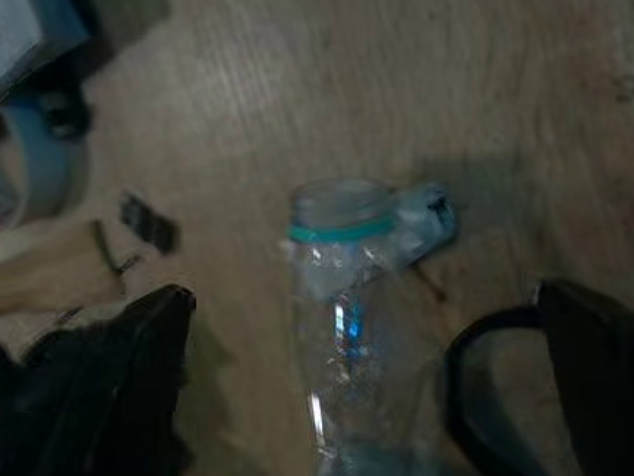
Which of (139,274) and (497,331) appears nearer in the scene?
(497,331)

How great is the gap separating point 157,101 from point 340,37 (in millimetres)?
84

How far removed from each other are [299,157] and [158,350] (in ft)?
0.400

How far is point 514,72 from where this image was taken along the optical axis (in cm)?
16.0

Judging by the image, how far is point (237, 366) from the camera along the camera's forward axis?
260mm

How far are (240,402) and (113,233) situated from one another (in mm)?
95

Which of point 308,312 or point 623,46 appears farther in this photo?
point 308,312

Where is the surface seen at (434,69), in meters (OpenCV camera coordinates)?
(0.034, -0.048, 0.170)

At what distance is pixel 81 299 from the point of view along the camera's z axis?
0.991ft

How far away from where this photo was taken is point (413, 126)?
0.588 feet

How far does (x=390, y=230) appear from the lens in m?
0.180

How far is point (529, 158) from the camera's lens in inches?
6.56

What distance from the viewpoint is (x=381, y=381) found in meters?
0.195

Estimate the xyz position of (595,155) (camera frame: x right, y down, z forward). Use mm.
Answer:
(73, -22, 158)

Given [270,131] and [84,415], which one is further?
[270,131]

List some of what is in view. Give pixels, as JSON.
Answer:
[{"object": "crushed clear plastic bottle", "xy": [341, 318]}]

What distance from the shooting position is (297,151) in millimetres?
203

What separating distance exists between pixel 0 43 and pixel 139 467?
211 millimetres
